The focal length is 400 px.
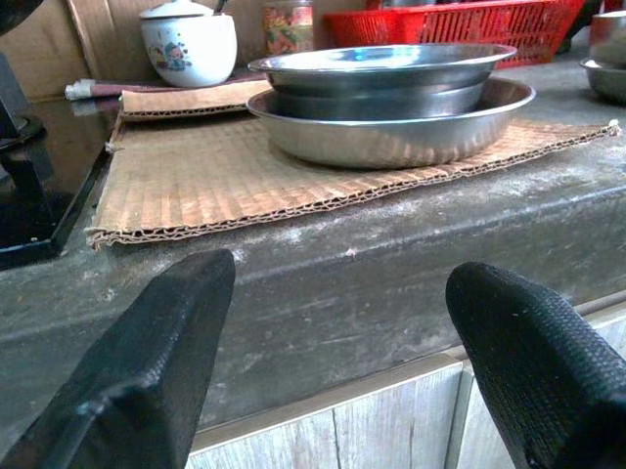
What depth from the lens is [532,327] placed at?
0.068 meters

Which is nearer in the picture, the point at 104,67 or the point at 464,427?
the point at 464,427

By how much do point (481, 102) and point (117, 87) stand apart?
1.493 ft

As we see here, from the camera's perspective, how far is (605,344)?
62 mm

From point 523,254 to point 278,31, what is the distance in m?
0.483

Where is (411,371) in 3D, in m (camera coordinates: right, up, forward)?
(0.050, -0.071, 0.206)

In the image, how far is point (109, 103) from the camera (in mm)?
459

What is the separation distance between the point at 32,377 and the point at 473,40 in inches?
21.91

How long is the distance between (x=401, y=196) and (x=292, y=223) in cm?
5.6

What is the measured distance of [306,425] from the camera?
0.199 meters

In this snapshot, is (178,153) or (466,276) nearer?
(466,276)

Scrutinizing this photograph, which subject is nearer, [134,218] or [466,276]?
[466,276]

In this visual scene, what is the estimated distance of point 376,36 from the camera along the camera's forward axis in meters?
0.510

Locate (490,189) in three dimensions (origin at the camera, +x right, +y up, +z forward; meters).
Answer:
(0.086, 0.022, 0.195)

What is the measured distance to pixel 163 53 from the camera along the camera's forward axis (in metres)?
0.490

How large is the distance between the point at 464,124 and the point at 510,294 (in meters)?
0.125

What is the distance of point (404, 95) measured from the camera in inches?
7.71

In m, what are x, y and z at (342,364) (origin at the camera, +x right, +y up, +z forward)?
(0.013, -0.061, 0.185)

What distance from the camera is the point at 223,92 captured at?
1.342ft

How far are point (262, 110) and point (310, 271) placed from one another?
4.82 inches

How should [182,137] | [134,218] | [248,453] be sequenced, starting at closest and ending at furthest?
[134,218]
[248,453]
[182,137]

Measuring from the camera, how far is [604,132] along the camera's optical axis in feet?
0.706

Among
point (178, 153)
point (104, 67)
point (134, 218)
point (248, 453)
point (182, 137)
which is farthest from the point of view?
point (104, 67)
